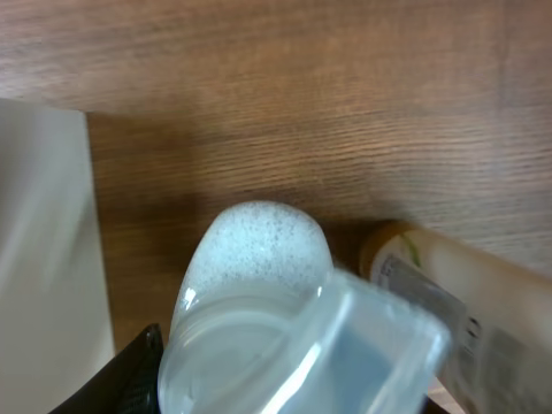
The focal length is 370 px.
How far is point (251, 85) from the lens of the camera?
200mm

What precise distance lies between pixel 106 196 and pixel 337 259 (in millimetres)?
137

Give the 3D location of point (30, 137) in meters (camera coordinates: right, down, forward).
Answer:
(-0.099, -0.028, 0.146)

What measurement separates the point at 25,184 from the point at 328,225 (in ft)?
0.490

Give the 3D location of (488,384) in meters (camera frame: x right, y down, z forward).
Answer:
(0.061, 0.051, 0.109)

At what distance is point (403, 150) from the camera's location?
0.211m

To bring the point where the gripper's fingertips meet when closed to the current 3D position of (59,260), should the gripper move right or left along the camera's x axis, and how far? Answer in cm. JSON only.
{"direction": "left", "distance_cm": 9.3}

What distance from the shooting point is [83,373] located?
179mm

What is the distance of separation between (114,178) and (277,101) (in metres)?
0.100

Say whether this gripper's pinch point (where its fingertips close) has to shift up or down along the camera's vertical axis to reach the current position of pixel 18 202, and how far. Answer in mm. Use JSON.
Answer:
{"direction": "up", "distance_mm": 36}

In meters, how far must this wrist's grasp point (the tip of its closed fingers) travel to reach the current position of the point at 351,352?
0.024

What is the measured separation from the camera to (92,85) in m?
0.195

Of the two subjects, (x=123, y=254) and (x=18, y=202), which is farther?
(x=123, y=254)

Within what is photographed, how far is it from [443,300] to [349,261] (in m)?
0.086

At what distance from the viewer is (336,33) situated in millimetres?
198

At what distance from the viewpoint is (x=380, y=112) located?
0.206 metres

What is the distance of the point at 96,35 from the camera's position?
19.1 cm

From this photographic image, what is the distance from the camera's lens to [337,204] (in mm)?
214

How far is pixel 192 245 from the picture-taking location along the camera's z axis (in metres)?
0.213

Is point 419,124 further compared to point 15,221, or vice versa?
point 419,124

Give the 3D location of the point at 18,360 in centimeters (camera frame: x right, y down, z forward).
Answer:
(-9.3, 5.6, 13.0)

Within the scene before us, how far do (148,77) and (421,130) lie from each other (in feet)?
0.496

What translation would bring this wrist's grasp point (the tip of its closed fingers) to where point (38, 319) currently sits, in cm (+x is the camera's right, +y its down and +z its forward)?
(-9.0, 1.0, 4.9)

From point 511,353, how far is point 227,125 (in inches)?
6.24

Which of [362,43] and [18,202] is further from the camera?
[362,43]
